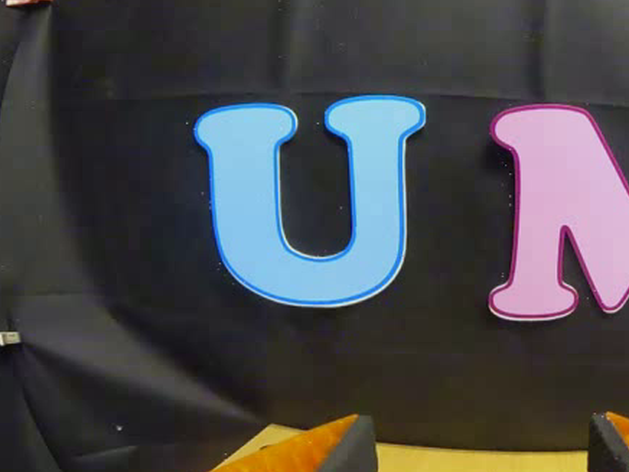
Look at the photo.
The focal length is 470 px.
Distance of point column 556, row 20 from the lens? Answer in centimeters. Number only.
44.8
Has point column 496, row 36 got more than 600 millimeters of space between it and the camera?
no
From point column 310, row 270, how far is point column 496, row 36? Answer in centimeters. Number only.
41.7
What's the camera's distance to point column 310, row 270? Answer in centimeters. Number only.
62.5
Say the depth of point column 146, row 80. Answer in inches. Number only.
26.3
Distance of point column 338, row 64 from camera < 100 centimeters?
yes
